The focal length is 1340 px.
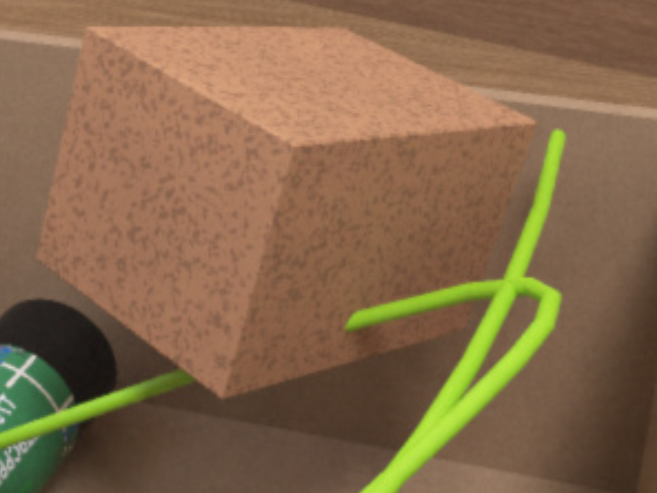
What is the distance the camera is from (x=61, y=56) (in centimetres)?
54.7

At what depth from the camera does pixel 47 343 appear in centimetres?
54.6

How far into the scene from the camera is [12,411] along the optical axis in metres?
0.507

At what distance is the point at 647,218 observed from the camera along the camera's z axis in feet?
1.680

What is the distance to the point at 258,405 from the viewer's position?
596 millimetres

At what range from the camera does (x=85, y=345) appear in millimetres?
560
